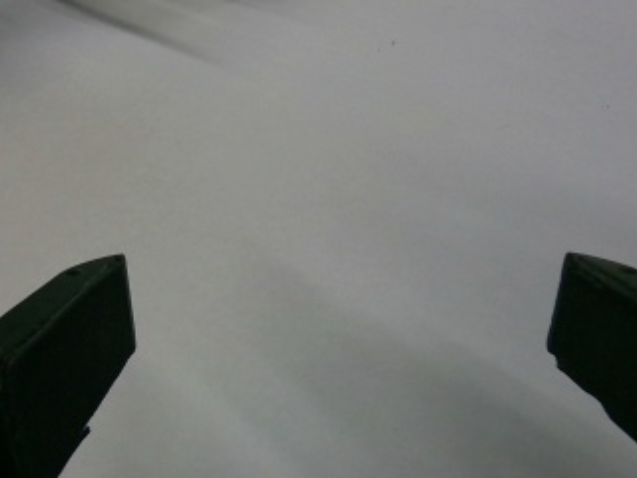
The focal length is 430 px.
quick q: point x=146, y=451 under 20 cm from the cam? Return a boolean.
true
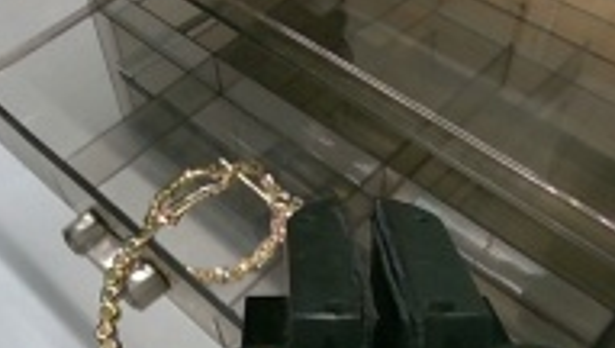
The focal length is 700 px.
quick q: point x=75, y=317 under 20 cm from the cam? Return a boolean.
false
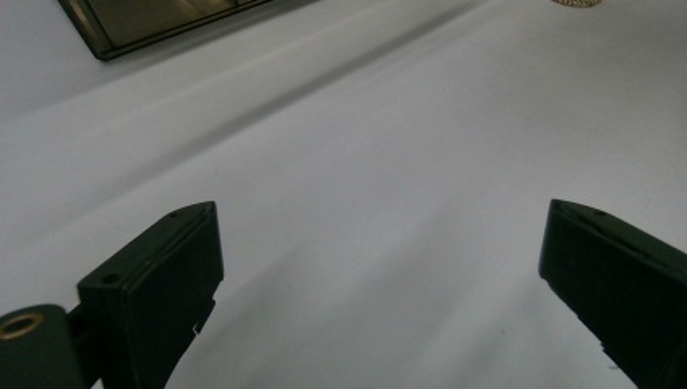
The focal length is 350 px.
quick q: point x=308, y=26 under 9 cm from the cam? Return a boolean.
false
